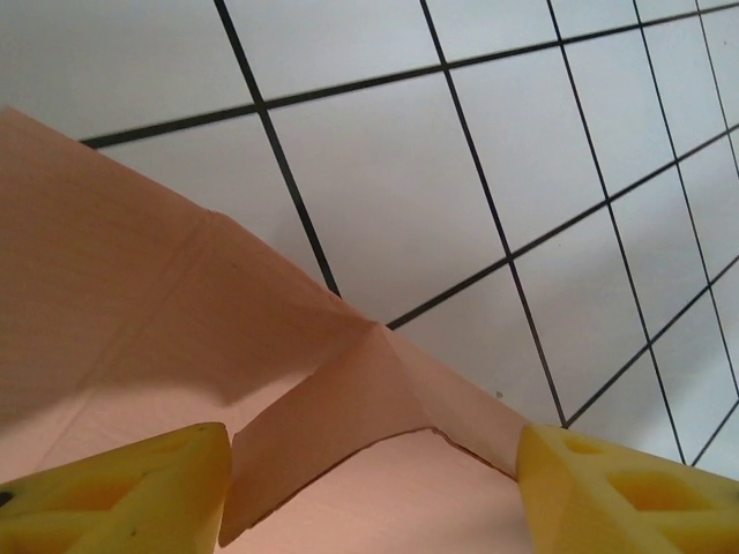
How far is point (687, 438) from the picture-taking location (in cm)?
31.9

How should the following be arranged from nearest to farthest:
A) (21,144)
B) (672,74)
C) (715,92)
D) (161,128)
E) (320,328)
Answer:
(21,144) < (161,128) < (320,328) < (672,74) < (715,92)

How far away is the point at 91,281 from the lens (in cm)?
13.3

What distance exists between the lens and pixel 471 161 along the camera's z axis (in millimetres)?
227

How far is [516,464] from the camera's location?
0.10 metres

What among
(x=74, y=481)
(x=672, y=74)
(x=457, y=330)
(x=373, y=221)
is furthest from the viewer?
(x=672, y=74)

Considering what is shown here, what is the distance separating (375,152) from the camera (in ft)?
0.65

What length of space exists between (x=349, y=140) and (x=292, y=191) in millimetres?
35

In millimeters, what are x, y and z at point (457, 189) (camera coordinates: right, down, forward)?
(44, -43, 220)

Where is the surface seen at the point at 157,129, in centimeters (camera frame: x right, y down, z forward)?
(-7.0, -5.0, 15.2)

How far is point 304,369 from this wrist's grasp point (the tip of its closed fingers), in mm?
81

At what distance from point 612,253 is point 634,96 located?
11.6 cm

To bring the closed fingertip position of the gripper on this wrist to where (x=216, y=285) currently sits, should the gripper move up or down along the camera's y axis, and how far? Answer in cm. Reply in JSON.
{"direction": "up", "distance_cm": 3.2}

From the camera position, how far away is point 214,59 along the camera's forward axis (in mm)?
163

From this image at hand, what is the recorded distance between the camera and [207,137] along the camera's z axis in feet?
0.53

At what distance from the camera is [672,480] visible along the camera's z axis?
69 mm

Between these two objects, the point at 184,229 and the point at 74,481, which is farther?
the point at 184,229

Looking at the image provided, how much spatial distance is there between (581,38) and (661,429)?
0.26m

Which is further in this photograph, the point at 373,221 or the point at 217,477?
the point at 373,221

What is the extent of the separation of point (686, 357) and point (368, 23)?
0.31 m

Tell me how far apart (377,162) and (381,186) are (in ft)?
0.04

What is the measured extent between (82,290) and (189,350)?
3.6cm

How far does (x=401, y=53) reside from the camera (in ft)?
0.68

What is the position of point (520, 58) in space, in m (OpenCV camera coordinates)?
(0.085, -0.122, 0.251)

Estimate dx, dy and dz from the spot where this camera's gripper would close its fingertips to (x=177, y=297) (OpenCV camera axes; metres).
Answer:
(-0.062, -0.029, 0.052)

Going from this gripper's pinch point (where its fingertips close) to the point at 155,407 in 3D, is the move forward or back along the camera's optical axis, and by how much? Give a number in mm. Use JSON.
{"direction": "forward", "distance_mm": 49}

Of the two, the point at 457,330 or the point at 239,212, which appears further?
the point at 457,330
